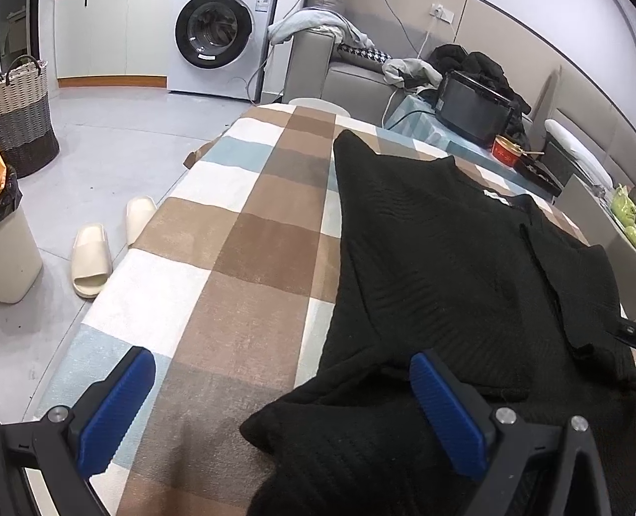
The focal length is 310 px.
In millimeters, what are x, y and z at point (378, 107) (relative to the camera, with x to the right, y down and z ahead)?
(344, -809, 1499)

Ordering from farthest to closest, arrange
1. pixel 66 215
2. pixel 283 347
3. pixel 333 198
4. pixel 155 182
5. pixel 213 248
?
pixel 155 182 > pixel 66 215 > pixel 333 198 > pixel 213 248 > pixel 283 347

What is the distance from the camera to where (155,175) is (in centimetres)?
108.3

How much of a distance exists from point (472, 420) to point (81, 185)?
1.361 m

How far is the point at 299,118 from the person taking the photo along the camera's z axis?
0.442 metres

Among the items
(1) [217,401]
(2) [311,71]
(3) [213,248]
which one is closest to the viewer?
(1) [217,401]

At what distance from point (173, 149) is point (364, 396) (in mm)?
1419

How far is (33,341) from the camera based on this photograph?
49.8 cm

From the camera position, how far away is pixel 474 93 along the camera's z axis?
0.929 metres

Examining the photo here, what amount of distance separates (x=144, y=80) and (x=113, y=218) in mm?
1611

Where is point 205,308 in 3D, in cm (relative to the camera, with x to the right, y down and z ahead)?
(-7.1, 3.2, 18.4)

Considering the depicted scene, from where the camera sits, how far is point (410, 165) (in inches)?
15.16

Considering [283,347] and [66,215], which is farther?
[66,215]

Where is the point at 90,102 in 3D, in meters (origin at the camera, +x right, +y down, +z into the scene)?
(-1.568, -1.134, 1.517)

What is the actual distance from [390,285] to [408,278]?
0.021 m

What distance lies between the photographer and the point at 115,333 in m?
0.152

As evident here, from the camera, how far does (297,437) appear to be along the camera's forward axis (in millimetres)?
94

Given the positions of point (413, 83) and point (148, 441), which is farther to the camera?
point (413, 83)

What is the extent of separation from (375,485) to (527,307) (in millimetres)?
250

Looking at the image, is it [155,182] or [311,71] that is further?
[311,71]

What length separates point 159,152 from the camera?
1212 mm

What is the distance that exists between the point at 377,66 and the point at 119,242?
157.5 cm

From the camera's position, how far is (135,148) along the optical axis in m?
1.196
